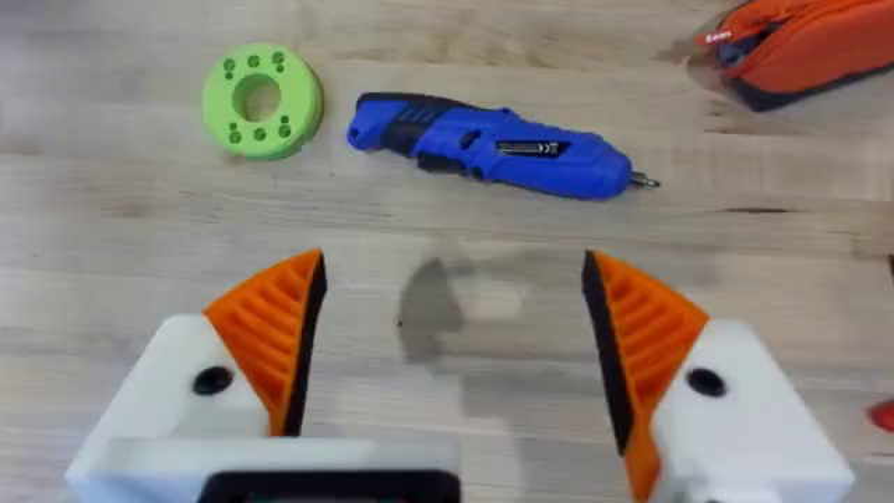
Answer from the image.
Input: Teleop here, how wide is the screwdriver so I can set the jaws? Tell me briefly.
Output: The screwdriver is roughly 5.1 centimeters across.
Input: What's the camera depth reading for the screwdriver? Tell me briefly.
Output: In camera coordinates, the screwdriver has a depth of 35.2 centimeters.
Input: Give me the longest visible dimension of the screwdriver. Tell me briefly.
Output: The object referred to as the screwdriver is roughly 20.4 centimeters long.
